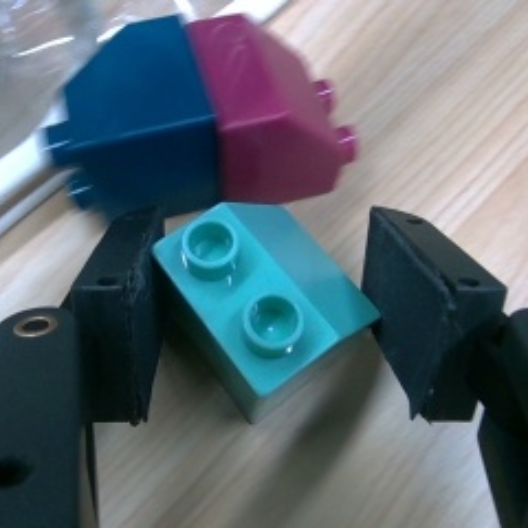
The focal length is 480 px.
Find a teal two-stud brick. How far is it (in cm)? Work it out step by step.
Location: (271, 304)
Endpoints: (192, 224), (312, 365)
Apparent size = √((312 - 192)² + (365 - 224)²) = 185 px
Actual size ≈ 3.1 cm
Depth = focal length × actual size / apparent size = 480 × 3.1 / 185 = 8.0 cm
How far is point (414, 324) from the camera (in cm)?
8.0
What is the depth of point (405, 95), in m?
0.135
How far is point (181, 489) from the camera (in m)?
0.092
